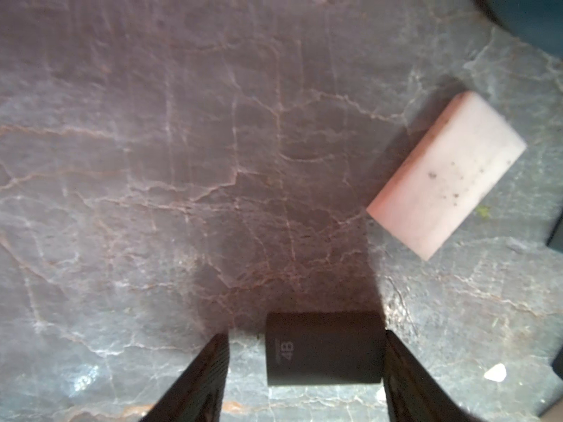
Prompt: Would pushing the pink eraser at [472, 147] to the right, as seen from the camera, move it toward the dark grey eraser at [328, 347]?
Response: no

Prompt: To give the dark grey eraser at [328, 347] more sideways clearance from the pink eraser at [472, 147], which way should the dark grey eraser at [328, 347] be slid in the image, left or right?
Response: left

